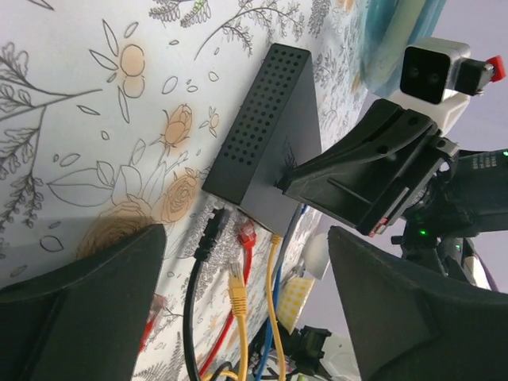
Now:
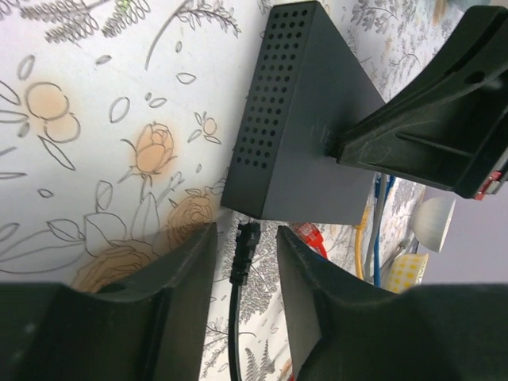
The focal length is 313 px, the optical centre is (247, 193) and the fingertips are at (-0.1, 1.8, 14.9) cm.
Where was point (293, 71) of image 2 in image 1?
[284, 96]
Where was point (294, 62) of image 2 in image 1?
[285, 90]
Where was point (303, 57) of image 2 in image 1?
[293, 89]
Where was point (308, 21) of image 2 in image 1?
[301, 63]
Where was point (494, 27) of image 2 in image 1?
[395, 118]
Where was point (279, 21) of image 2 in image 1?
[278, 56]
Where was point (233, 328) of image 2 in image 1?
[190, 300]
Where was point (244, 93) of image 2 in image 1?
[240, 102]
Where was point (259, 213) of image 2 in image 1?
[239, 201]
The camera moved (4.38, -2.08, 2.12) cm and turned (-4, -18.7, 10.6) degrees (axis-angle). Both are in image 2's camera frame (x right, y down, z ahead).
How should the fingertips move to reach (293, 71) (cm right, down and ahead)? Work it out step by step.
Same point in image 1: (284, 96)
Lens distortion: small
With the camera's turn undone = (284, 96) rotated by (4, 18.7, -10.6) degrees = (374, 45)
Disparity in x = 374 - 293 = 81 px
Pixels from centre = 374 - 247 = 127 px
Depth = (focal length * move right - pixels from centre * move ahead) / disparity = (313 * 4.38 - 127 * 2.12) / 81 = (1370.94 - 269.24) / 81 = 1101.7 / 81 = 13.6 cm
Right of the camera = (x - centre x) * depth / focal length = (293 - 247) * 13.6 / 313 = 2.0 cm
Down from the camera = (y - centre y) * depth / focal length = (71 - 193) * 13.6 / 313 = -5.3 cm
Offset = (right, down, depth) - fingertips = (2.0, -5.3, 13.6) - (-0.1, 1.8, 14.9) = (2.1, -7.1, -1.3) cm
Between the fingers? no
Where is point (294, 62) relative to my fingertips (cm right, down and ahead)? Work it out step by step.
Same point in image 1: (285, 90)
Lens distortion: small
With the camera's turn undone = (285, 90) rotated by (4, 18.7, -10.6) degrees = (374, 38)
Disparity in x = 374 - 294 = 80 px
Pixels from centre = 374 - 247 = 127 px
Depth = (focal length * move right - pixels from centre * move ahead) / disparity = (313 * 4.38 - 127 * 2.12) / 80 = (1370.94 - 269.24) / 80 = 1101.7 / 80 = 13.8 cm
Right of the camera = (x - centre x) * depth / focal length = (294 - 247) * 13.8 / 313 = 2.1 cm
Down from the camera = (y - centre y) * depth / focal length = (62 - 193) * 13.8 / 313 = -5.8 cm
Offset = (right, down, depth) - fingertips = (2.1, -5.8, 13.8) - (-0.1, 1.8, 14.9) = (2.2, -7.6, -1.1) cm
Between the fingers? no
